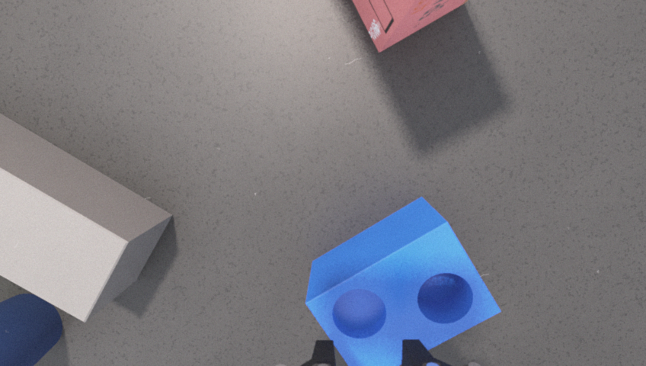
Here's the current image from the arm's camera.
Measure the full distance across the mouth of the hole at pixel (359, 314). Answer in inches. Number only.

1.1

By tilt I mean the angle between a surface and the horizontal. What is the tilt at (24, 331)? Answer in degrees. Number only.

87

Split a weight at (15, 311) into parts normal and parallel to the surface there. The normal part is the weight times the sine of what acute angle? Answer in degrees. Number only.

4

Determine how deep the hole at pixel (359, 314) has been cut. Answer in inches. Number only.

0.3

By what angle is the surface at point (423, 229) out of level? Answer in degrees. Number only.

90

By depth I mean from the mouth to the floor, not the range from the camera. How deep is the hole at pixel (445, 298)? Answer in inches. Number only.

0.9

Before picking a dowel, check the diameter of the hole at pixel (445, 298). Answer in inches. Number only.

1.1

